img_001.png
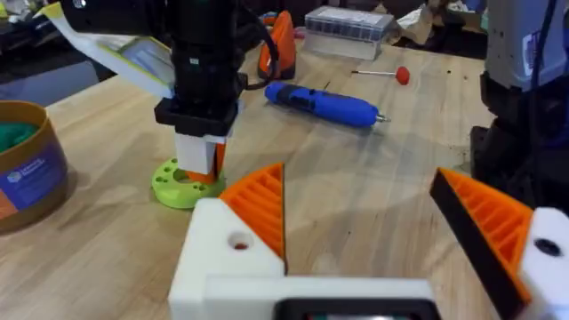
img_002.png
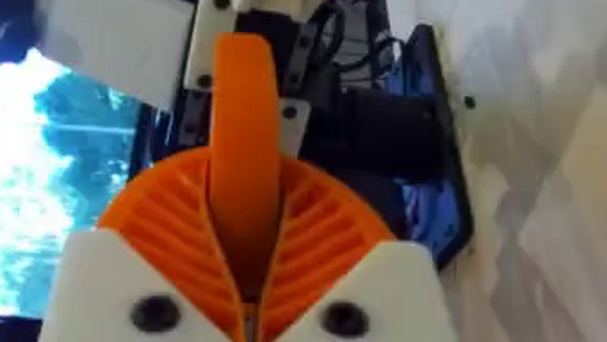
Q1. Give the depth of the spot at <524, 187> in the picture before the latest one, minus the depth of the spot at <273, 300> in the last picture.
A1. 11.0 inches.

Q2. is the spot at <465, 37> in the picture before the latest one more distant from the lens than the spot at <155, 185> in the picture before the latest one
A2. Yes.

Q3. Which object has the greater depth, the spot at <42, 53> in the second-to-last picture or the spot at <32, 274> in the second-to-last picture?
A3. The spot at <42, 53> in the second-to-last picture.

